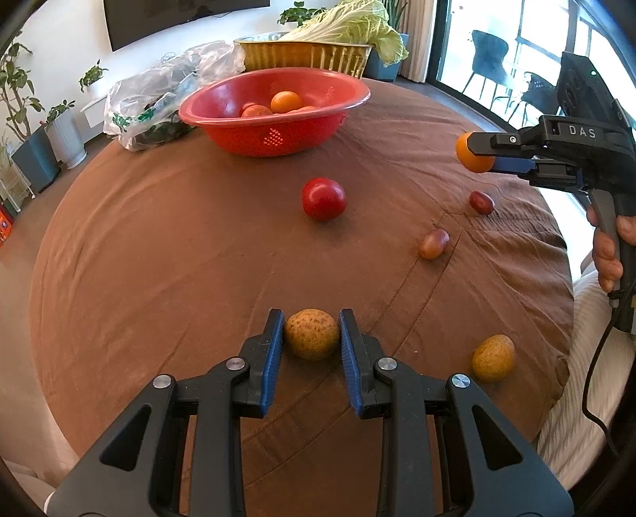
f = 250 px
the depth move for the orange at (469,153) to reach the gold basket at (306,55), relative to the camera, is farther
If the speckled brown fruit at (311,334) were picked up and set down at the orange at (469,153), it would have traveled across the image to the right.
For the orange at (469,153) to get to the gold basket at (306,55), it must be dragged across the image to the left.
